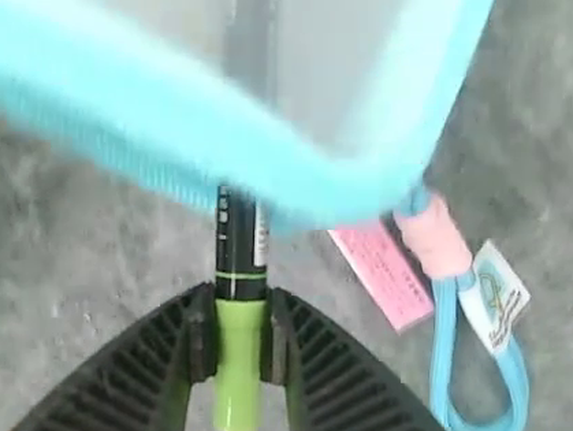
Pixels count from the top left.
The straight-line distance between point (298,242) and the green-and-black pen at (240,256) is 88 mm.
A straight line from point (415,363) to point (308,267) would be 55 mm long.
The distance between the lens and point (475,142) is 205 mm.
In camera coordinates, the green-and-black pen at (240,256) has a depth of 127 mm.
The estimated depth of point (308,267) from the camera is 216 mm.
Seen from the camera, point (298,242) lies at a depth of 214 mm.
